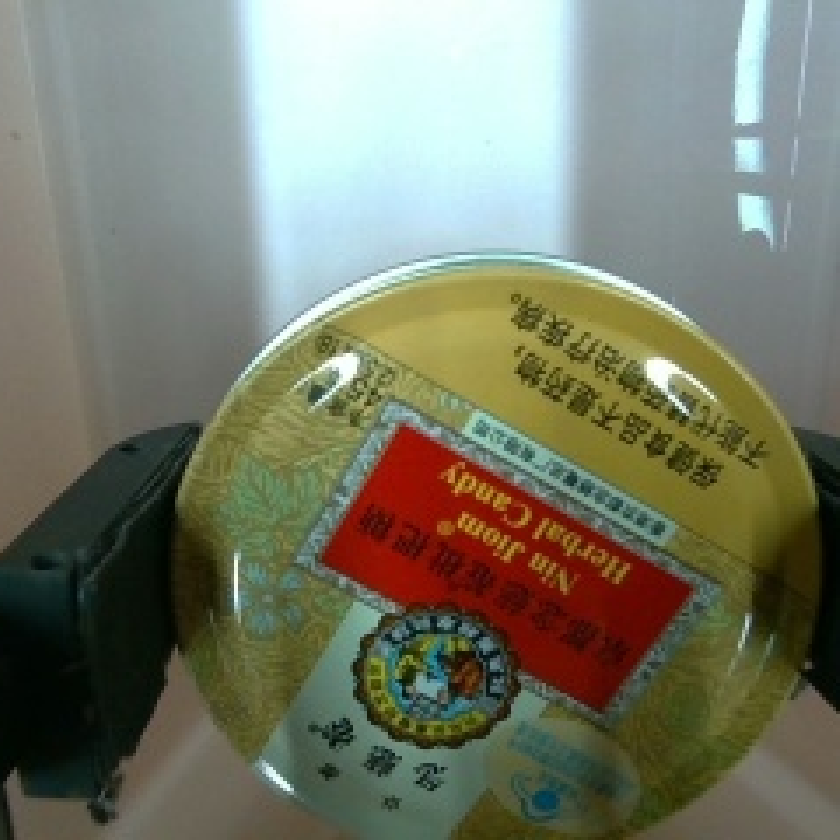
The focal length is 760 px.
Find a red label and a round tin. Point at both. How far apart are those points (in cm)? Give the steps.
Red label: at (449, 533), depth ~ 7.1 cm
Round tin: at (498, 547), depth ~ 7.1 cm
Offset across the image ~ 0.5 cm
Depth offset = 7.1 - 7.1 = 0.0 cm
Distance = sqrt(offset across the image**2 + depth offset**2) = sqrt(0.5**2 + 0.0**2) = 0.5 cm
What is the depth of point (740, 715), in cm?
7.5
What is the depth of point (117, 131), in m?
0.14
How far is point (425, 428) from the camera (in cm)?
6.9
